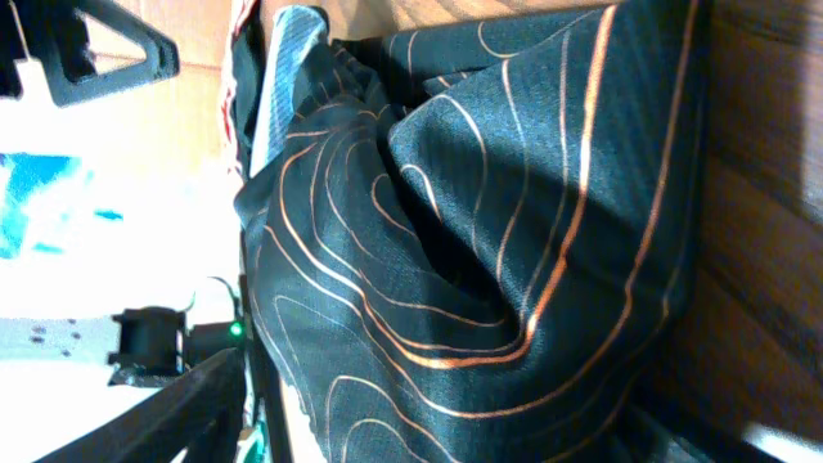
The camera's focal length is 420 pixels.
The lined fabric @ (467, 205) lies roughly 4.4 cm from the fingertips.
